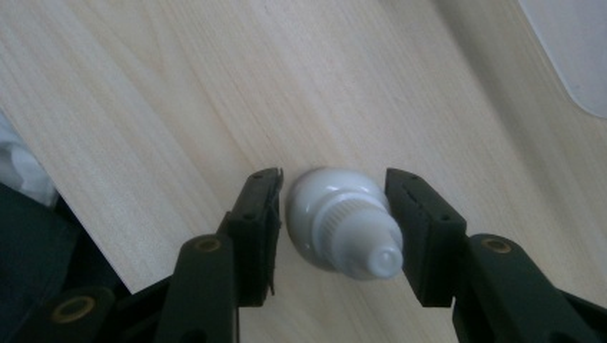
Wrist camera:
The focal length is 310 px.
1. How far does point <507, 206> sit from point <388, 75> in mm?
85 mm
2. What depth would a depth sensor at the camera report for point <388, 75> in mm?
139 mm
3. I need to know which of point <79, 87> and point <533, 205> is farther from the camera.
point <533, 205>
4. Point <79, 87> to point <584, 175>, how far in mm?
233 mm
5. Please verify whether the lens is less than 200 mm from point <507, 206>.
yes
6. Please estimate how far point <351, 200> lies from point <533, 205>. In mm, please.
118 mm
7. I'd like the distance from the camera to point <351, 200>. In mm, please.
84 mm
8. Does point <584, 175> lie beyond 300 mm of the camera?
no
